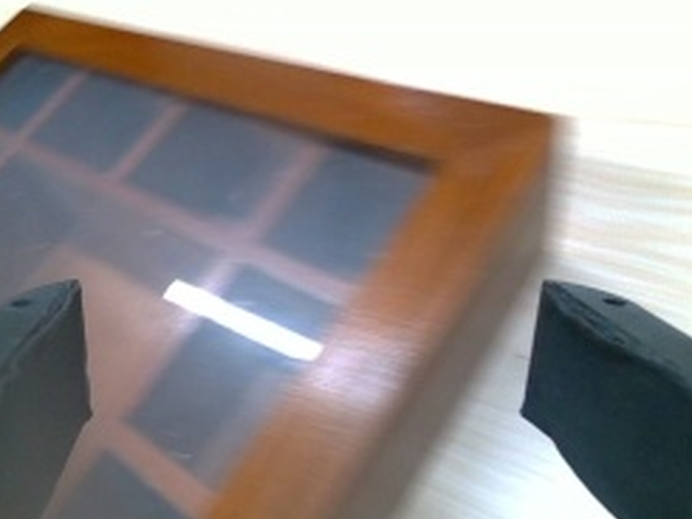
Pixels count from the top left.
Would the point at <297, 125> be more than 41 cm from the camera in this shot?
no
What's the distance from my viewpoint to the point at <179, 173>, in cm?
approximately 21.2 cm
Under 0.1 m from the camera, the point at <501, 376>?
no
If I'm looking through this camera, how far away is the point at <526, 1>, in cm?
approximately 29.4 cm
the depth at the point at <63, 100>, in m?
approximately 0.249 m
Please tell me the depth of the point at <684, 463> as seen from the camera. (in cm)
approximately 7.1 cm
